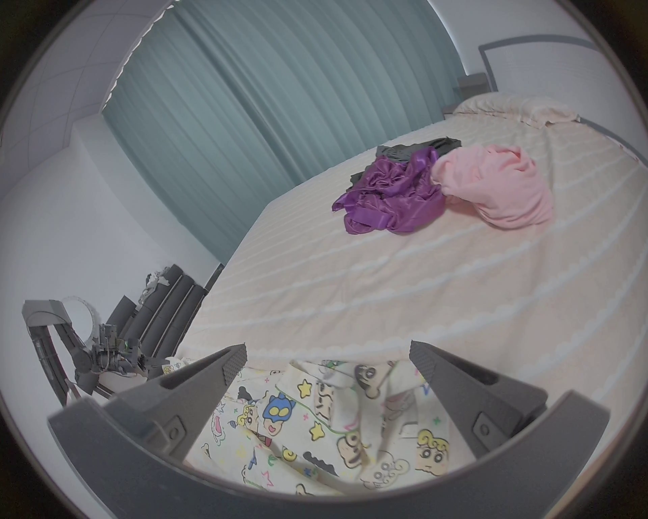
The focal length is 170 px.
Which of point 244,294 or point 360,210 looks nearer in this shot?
point 360,210

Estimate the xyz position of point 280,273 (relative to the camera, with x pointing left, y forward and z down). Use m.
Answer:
(0.113, 0.454, 0.035)

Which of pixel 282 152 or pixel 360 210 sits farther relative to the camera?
pixel 282 152

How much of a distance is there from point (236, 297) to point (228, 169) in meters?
1.481

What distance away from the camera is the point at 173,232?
5.493ft

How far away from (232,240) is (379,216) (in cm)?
206.1

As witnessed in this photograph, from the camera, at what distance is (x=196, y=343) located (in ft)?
1.425

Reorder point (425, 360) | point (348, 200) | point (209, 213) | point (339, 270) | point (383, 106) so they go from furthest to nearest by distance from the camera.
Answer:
point (209, 213)
point (383, 106)
point (348, 200)
point (339, 270)
point (425, 360)

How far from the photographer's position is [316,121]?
3.709 ft

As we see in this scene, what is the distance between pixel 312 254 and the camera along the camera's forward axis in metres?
0.434

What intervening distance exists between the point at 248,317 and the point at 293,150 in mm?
1372

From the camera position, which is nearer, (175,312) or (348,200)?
(348,200)

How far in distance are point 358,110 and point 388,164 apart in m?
1.123

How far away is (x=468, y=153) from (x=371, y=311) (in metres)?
0.327

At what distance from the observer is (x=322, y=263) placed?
15.27 inches

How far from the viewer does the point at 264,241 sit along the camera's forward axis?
0.711 m

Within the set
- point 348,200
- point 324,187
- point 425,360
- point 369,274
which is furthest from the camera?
point 324,187

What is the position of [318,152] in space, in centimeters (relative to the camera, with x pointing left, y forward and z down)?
(4.5, 129.4, -87.5)

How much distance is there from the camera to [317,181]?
1.016 meters

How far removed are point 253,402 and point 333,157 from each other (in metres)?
1.535

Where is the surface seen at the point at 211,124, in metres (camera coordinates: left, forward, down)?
(0.984, 1.120, -1.182)

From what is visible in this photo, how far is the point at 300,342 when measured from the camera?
0.871ft

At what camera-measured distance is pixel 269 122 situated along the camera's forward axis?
1.134 meters
